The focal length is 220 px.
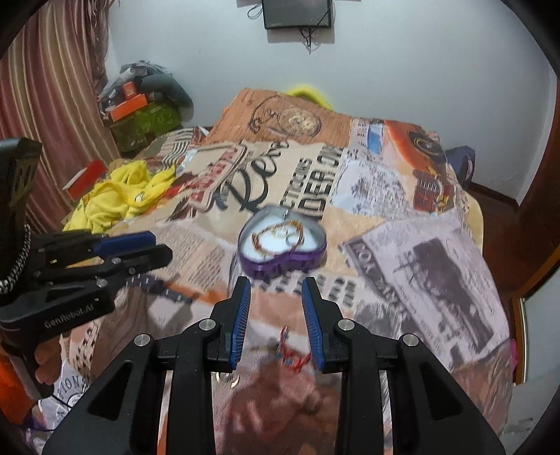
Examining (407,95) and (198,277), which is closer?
(198,277)

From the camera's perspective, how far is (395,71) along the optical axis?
880 millimetres

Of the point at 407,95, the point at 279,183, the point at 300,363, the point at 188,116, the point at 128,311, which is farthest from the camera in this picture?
the point at 188,116

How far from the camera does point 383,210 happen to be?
0.312m

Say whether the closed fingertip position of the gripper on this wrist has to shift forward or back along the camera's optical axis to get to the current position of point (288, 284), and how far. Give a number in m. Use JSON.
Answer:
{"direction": "forward", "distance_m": 0.100}

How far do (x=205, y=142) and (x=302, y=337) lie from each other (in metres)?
0.575

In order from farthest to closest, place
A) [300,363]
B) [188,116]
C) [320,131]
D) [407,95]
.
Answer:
[188,116]
[407,95]
[320,131]
[300,363]

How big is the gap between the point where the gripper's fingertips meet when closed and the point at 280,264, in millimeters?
102

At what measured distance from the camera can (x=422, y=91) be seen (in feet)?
2.930

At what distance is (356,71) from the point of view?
0.979 m

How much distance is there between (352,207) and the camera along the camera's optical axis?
310 millimetres

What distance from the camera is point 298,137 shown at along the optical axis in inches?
20.13

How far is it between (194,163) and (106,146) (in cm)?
146.7

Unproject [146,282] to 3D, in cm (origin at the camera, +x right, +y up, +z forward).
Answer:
(-14.3, -5.8, 20.9)

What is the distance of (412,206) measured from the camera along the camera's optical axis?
0.327 m

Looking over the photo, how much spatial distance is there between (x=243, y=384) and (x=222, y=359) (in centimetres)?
12.5

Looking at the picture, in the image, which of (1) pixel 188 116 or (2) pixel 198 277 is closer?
(2) pixel 198 277

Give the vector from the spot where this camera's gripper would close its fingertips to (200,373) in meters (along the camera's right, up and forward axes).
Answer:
(-0.024, -0.008, -0.075)

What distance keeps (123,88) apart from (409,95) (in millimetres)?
1859

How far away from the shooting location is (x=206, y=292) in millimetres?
205

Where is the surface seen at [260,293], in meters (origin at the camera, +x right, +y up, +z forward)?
(-0.013, -0.065, 0.219)

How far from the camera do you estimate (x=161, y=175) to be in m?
0.598

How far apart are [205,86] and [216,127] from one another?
109.7 cm

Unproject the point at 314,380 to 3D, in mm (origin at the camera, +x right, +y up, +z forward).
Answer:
(37, -132, 156)

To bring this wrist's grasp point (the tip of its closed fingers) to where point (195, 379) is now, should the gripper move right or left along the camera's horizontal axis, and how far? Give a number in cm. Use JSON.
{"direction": "left", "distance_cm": 2.5}

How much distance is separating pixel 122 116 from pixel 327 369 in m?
1.681

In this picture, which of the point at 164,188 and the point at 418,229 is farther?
the point at 164,188
